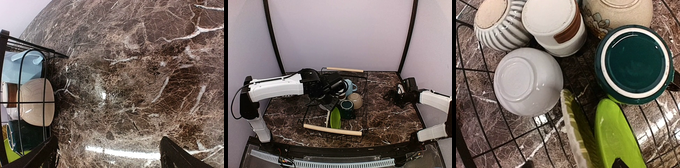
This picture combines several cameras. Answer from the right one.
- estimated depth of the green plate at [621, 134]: 16.9 centimetres.
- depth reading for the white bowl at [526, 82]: 19.3 centimetres.
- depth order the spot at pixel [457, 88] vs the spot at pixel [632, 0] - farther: The spot at pixel [457, 88].
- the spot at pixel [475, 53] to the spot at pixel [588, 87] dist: 26.7 centimetres.
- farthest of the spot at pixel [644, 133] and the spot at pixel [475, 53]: The spot at pixel [475, 53].
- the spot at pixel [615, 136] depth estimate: 15.0 centimetres.
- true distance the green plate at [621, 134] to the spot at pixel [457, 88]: 37.7 centimetres.
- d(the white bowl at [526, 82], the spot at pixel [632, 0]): 16.9 centimetres.
